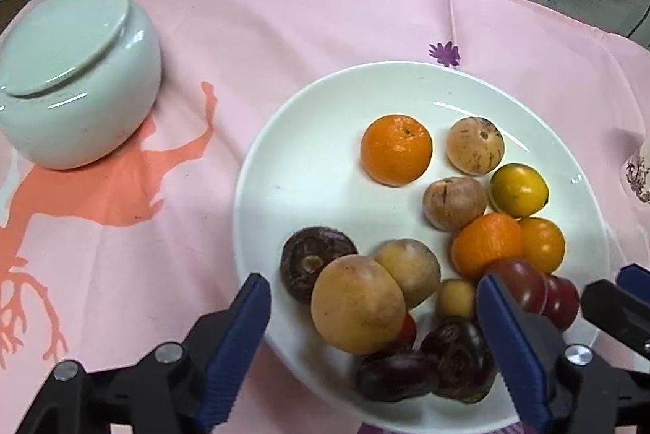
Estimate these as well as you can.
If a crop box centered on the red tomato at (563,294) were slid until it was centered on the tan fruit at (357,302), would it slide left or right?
left
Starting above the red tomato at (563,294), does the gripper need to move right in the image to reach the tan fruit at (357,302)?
no
